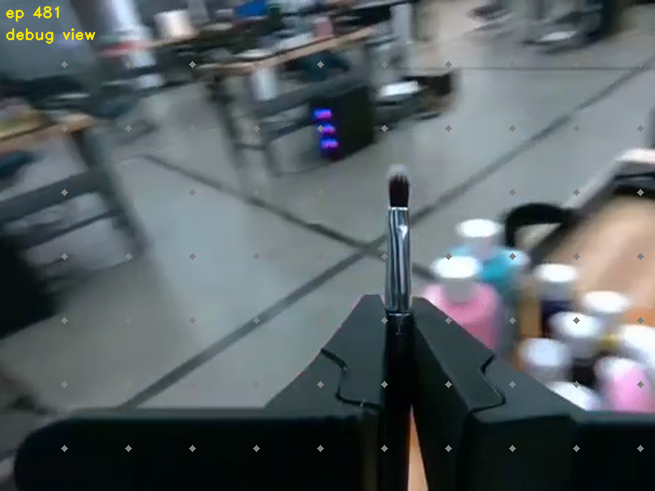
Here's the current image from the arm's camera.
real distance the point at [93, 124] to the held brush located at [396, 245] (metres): 2.82
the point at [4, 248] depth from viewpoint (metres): 2.20
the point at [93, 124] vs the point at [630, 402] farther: point at [93, 124]
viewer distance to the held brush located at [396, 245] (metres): 0.10
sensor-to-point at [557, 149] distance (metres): 2.73
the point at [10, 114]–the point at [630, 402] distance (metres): 3.21
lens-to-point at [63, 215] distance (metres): 2.87
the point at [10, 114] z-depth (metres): 2.62
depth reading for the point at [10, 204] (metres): 2.38
